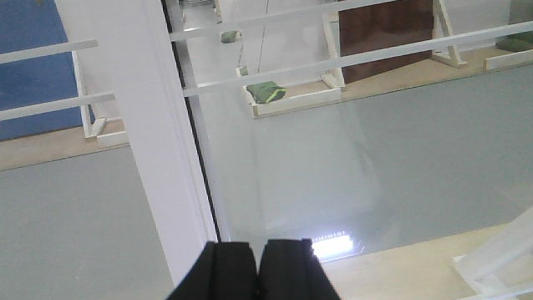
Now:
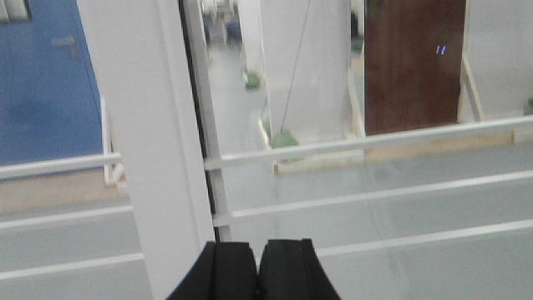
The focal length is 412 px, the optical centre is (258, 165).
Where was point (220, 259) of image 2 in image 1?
on the gripper
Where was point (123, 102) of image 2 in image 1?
out of view
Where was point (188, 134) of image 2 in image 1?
out of view
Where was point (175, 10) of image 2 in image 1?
out of view
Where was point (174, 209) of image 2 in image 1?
[130, 19]
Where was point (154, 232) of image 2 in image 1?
[113, 47]
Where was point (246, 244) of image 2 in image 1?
on the gripper
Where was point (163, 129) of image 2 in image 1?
out of view
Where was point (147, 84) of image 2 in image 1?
out of view
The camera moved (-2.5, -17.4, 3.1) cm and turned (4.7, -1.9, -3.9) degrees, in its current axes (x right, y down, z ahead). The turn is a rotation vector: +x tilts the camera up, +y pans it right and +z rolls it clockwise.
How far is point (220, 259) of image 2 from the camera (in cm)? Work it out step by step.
In image 1: it moves with the camera, so can't triangulate
Estimated depth ≈ 10.5 cm
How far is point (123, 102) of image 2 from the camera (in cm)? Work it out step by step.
In image 1: out of view, so can't triangulate
Estimated depth ≈ 38.9 cm
